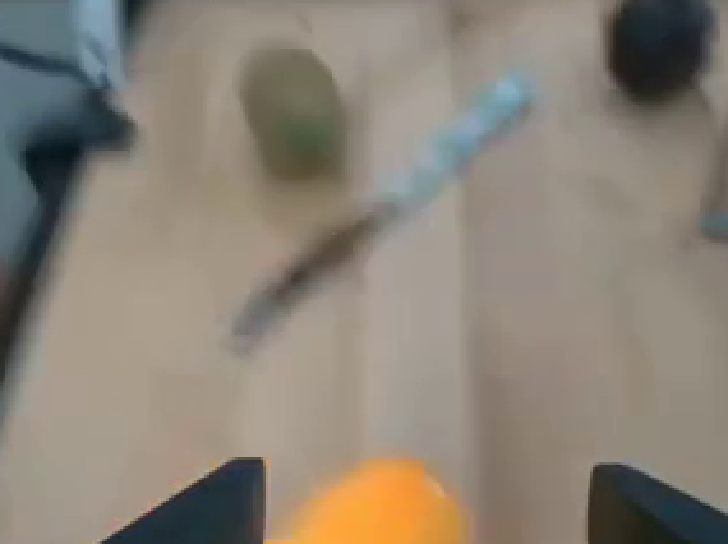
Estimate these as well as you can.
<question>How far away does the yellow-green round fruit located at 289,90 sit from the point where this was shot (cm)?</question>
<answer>40.2 cm.</answer>
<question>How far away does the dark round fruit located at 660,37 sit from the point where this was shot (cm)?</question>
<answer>42.4 cm.</answer>
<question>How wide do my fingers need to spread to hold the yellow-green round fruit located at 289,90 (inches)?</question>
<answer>1.8 in.</answer>
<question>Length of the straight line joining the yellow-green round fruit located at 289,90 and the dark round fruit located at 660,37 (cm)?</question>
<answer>19.3 cm.</answer>
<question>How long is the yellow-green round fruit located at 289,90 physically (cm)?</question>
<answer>6.6 cm.</answer>
